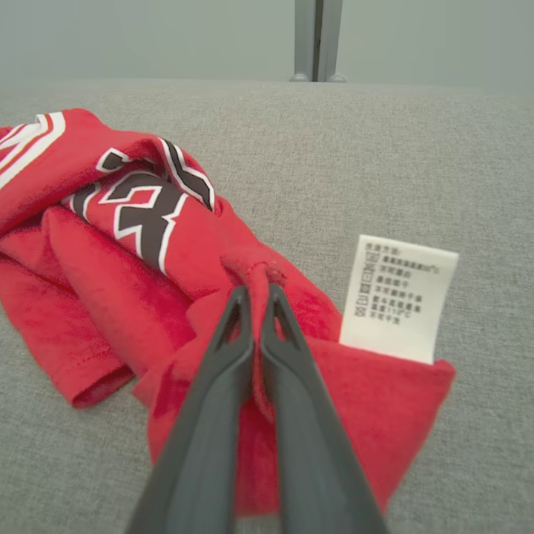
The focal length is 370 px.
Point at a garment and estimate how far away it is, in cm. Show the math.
Location: (123, 251)
Endpoints: (84, 406), (194, 160)
Size in pixels = √((194 - 84)² + (406 - 160)²) = 269 px
Physical size ≈ 12.0 cm
Depth = focal length × physical size / size in pixels = 370 × 12.0 / 269 = 16.5 cm
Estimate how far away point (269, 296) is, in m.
0.094
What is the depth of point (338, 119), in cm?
29.4
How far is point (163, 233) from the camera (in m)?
0.150
